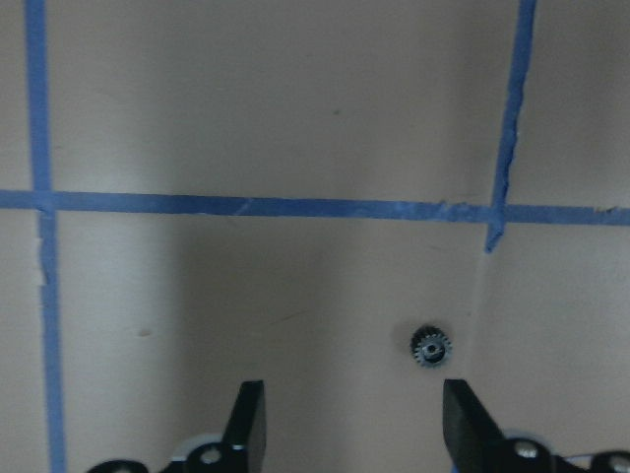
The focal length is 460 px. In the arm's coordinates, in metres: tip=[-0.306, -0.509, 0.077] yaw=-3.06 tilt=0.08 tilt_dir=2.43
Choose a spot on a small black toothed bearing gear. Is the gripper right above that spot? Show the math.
Small black toothed bearing gear: at (431, 347)
Where the gripper would land: (330, 309)
Gap right in the image ≈ 0.057 m
Gap up in the image ≈ -0.025 m
Image right, in the arm's axes = (cos(yaw), sin(yaw)) = (cos(-3.06), sin(-3.06)) = (-0.997, -0.082)
Image up, in the arm's axes = (-sin(yaw), cos(yaw)) = (0.082, -0.997)
Move = gap right · image right + gap up · image up = 0.057 · (-0.997, -0.082) + (-0.025) · (0.082, -0.997) = (-0.059, 0.020) m
Goal = tip + move = (-0.306, -0.509) + (-0.059, 0.020) = (-0.365, -0.489) m
Distance to move = √((-0.059)² + 0.020²) = 0.062 m
Lined up (within 0.02 m)? 0.062 ≥ 0.02, so no
